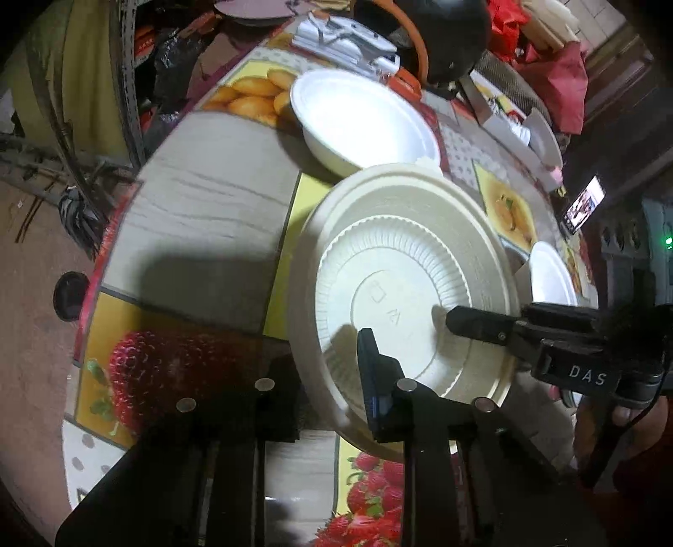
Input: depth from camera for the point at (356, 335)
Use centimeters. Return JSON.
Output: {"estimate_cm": 13.7}
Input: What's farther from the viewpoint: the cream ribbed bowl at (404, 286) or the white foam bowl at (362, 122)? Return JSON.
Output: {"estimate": "white foam bowl"}
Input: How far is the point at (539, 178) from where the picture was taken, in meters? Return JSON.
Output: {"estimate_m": 0.430}
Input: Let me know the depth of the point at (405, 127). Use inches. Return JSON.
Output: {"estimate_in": 8.2}
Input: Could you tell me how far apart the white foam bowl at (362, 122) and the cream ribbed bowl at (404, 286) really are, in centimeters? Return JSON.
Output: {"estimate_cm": 16.0}
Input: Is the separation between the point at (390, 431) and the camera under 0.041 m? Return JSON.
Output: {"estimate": false}
